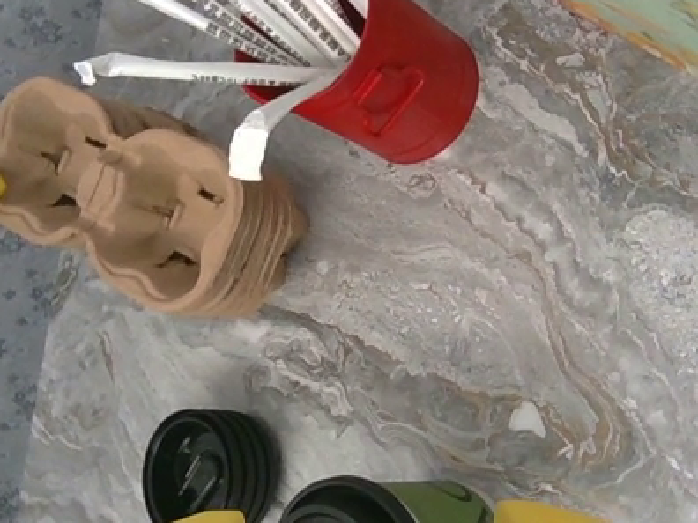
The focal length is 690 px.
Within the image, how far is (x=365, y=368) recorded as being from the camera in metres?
0.449

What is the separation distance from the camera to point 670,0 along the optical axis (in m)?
0.254

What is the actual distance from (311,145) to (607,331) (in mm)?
254

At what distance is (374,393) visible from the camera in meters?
0.442

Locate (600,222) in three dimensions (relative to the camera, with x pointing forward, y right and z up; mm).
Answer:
(367, 135, 21)

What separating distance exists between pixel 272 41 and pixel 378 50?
0.279 feet

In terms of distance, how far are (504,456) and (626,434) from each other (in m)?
0.069

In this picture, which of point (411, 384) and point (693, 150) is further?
point (411, 384)

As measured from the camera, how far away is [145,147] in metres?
0.431

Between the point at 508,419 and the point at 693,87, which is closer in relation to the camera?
the point at 693,87

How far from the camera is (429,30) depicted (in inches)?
15.10

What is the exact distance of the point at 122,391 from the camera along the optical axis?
610mm

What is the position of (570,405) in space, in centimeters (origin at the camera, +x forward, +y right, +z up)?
(36.2, 11.8, -7.7)

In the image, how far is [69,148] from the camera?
0.491m

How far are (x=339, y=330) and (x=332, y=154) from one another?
4.98 inches

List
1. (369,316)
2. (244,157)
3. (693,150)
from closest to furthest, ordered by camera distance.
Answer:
(244,157), (693,150), (369,316)

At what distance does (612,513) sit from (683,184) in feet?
0.558

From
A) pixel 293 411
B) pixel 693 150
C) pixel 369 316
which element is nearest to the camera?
pixel 693 150

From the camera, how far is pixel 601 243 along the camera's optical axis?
1.196ft

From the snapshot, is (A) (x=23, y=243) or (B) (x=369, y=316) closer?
(B) (x=369, y=316)

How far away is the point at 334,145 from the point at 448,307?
15.3 cm

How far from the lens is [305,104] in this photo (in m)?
0.357

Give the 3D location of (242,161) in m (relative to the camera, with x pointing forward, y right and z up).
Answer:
(0.284, -0.044, 0.041)
